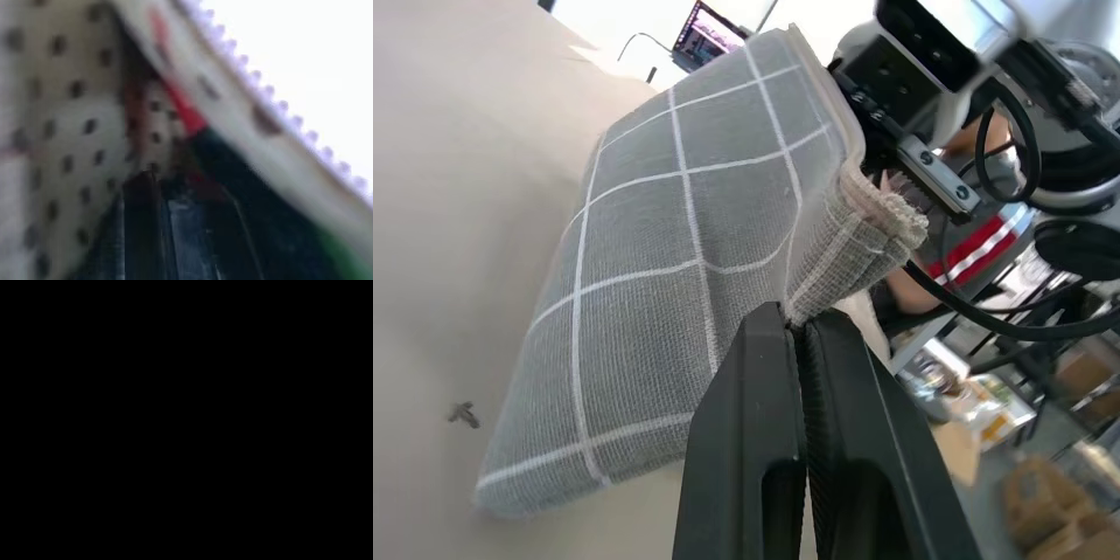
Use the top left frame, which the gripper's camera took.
The estimated depth of the point at (119,140) from the camera is 3.6 inches.
The vector from the point at (210,251) to the point at (126,255) has a length of 0.5 inches.
The picture puts the point at (235,233) at a depth of 2.5 inches.
The distance between the lens and the point at (265,229) is 2.6 inches.
The range from the camera to the point at (176,232) is 2.5 inches.
In camera coordinates, the point at (126,255) has a depth of 2.4 inches.
Seen from the camera, the point at (312,244) lies at a depth of 2.7 inches.
